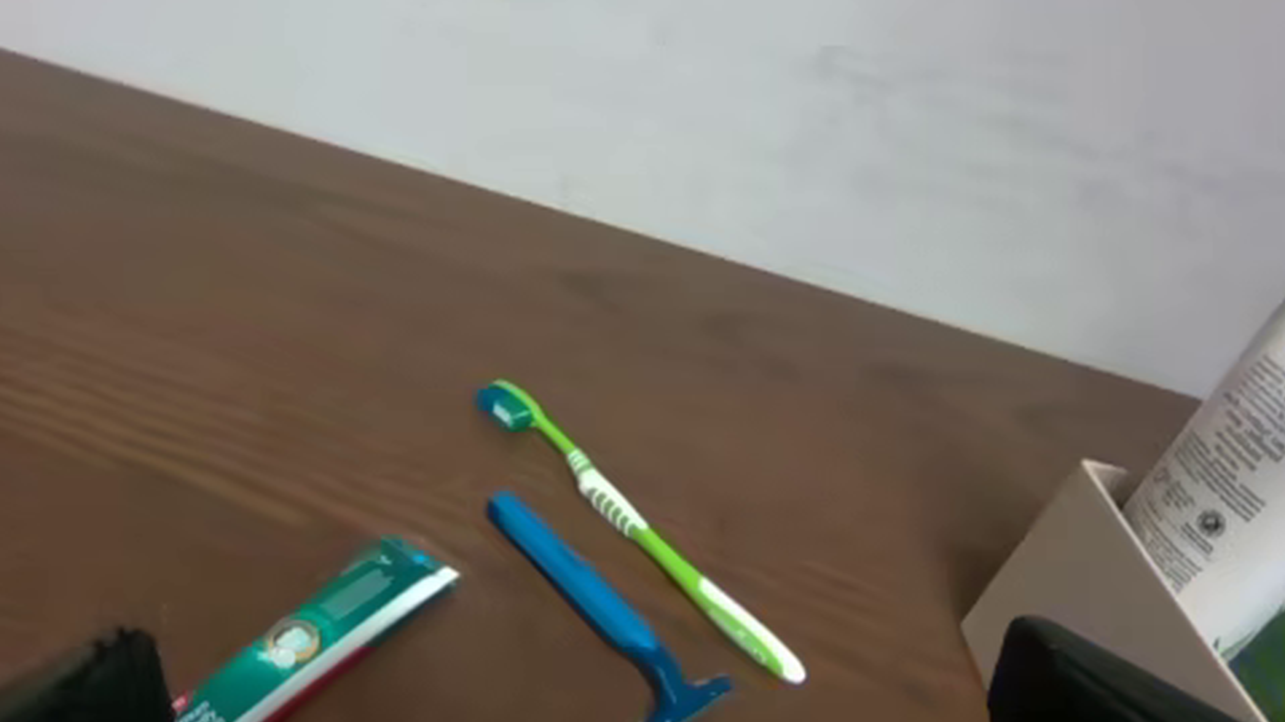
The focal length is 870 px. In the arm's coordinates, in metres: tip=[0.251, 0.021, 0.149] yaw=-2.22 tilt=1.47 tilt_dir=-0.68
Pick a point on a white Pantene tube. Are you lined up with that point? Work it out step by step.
White Pantene tube: pixel (1278, 481)
Where the gripper would land if lowered straight down: below the image
Gap right in the image ~ 0.224 m
Gap up in the image ~ 0.131 m
Image right, in the arm's axes = (cos(yaw), sin(yaw)) = (cos(-2.22), sin(-2.22)) = (-0.605, -0.797)
Image up, in the arm's axes = (-sin(yaw), cos(yaw)) = (0.797, -0.605)
Move = gap right * image right + gap up * image up = 0.224 * (-0.605, -0.797) + 0.131 * (0.797, -0.605) = (-0.031, -0.258) m
Goal = tip + move = (0.251, 0.021) + (-0.031, -0.258) = (0.220, -0.237) m
Distance to move = sqrt((-0.031)**2 + (-0.258)**2) = 0.260 m
Lined up (within 0.02 m)? 0.260 >= 0.02, so no
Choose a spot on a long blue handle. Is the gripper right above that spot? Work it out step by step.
Long blue handle: pixel (615, 621)
Where the gripper would land if lowered straight down: below the image
Gap right in the image ~ 0.059 m
Gap up in the image ~ 0.142 m
Image right, in the arm's axes = (cos(yaw), sin(yaw)) = (cos(-2.22), sin(-2.22)) = (-0.605, -0.797)
Image up, in the arm's axes = (-sin(yaw), cos(yaw)) = (0.797, -0.605)
Move = gap right * image right + gap up * image up = 0.059 * (-0.605, -0.797) + 0.142 * (0.797, -0.605) = (0.077, -0.133) m
Goal = tip + move = (0.251, 0.021) + (0.077, -0.133) = (0.328, -0.112) m
Distance to move = sqrt(0.077**2 + (-0.133)**2) = 0.154 m
Lined up (within 0.02 m)? 0.154 >= 0.02, so no
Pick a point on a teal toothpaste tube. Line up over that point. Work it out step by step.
Teal toothpaste tube: pixel (395, 575)
Where the gripper would land if lowered straight down: below the image
Gap right in the image ~ -0.017 m
Gap up in the image ~ 0.149 m
Image right, in the arm's axes = (cos(yaw), sin(yaw)) = (cos(-2.22), sin(-2.22)) = (-0.605, -0.797)
Image up, in the arm's axes = (-sin(yaw), cos(yaw)) = (0.797, -0.605)
Move = gap right * image right + gap up * image up = -0.017 * (-0.605, -0.797) + 0.149 * (0.797, -0.605) = (0.129, -0.077) m
Goal = tip + move = (0.251, 0.021) + (0.129, -0.077) = (0.380, -0.056) m
Distance to move = sqrt(0.129**2 + (-0.077)**2) = 0.150 m
Already lined up (within 0.02 m)? 0.150 >= 0.02, so no
